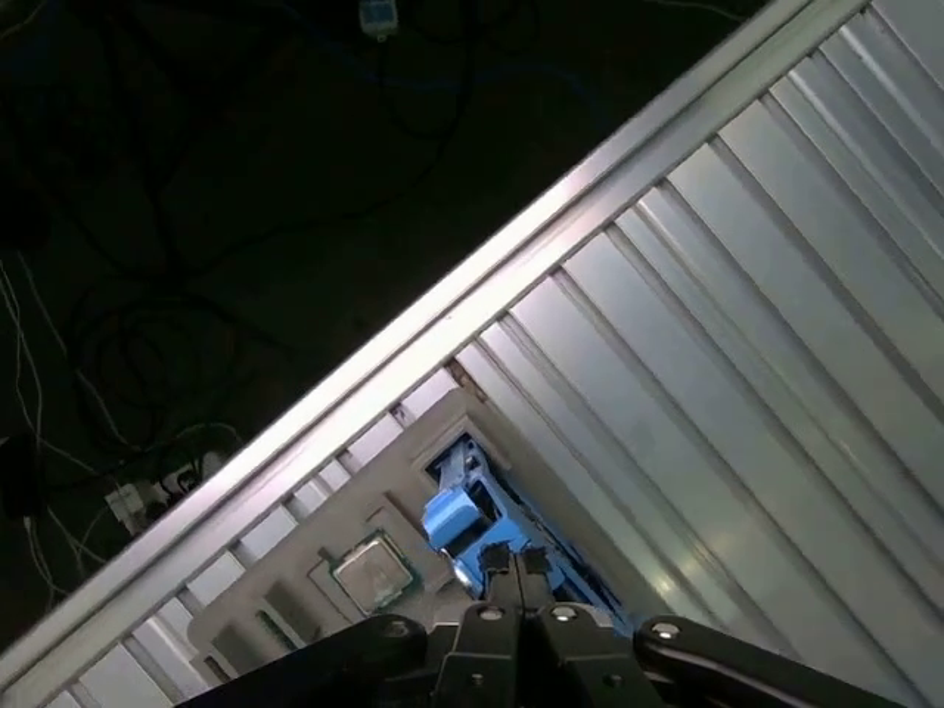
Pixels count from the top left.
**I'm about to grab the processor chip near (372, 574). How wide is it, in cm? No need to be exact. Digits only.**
3

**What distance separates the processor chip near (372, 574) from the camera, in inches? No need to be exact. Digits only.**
12

